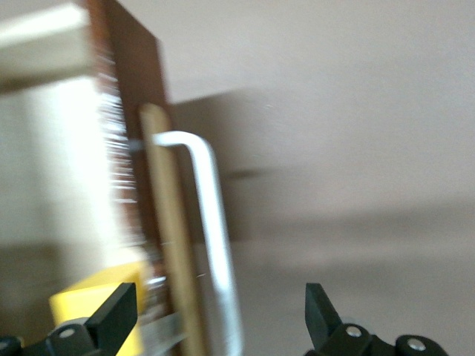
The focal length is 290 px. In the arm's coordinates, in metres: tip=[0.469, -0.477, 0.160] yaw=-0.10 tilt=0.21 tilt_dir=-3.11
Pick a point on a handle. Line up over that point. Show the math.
Handle: pixel (228, 289)
Going straight down, the gripper lands at: (262, 218)
Offset right in the picture ≈ -0.004 m
Offset up in the picture ≈ -0.013 m
Picture right, in the arm's axes = (cos(yaw), sin(yaw)) = (cos(-0.10), sin(-0.10)) = (0.995, -0.100)
Picture up, in the arm's axes = (-sin(yaw), cos(yaw)) = (0.100, 0.995)
Move = offset right · picture right + offset up · picture up = -0.004 · (0.995, -0.100) + (-0.013) · (0.100, 0.995) = (-0.005, -0.013) m
Goal = tip + move = (0.469, -0.477) + (-0.005, -0.013) = (0.464, -0.490) m
Distance to move = √((-0.005)² + (-0.013)²) = 0.014 m
Lined up already (within 0.02 m)? 0.014 < 0.02, so yes
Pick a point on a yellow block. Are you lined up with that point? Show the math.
Yellow block: pixel (76, 302)
Going straight down, the gripper lands at: (262, 218)
Offset right in the picture ≈ -0.086 m
Offset up in the picture ≈ -0.008 m
Picture right, in the arm's axes = (cos(yaw), sin(yaw)) = (cos(-0.10), sin(-0.10)) = (0.995, -0.100)
Picture up, in the arm's axes = (-sin(yaw), cos(yaw)) = (0.100, 0.995)
Move = offset right · picture right + offset up · picture up = -0.086 · (0.995, -0.100) + (-0.008) · (0.100, 0.995) = (-0.086, 0.001) m
Goal = tip + move = (0.469, -0.477) + (-0.086, 0.001) = (0.383, -0.476) m
Distance to move = √((-0.086)² + 0.001²) = 0.086 m
Lined up (within 0.02 m)? 0.086 ≥ 0.02, so no
